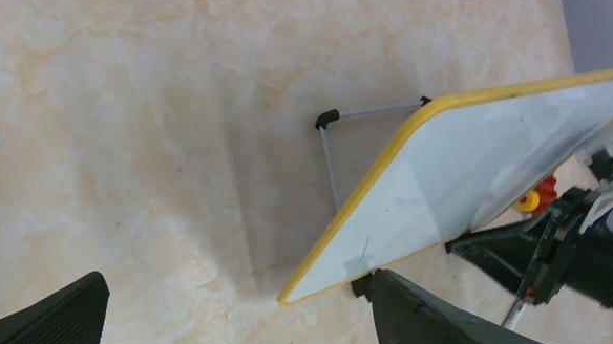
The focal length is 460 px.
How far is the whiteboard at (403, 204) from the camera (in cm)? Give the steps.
Actual span ≈ 23.3 cm
Edge pixels: (279, 301), (569, 76)
Apparent span = √((569 - 279)² + (301 - 76)²) = 367 px
Distance = focal length × actual span / apparent span = 460 × 23.3 / 367 = 29.2 cm
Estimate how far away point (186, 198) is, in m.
0.354
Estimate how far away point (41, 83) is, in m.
0.308
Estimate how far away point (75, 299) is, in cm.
11.8
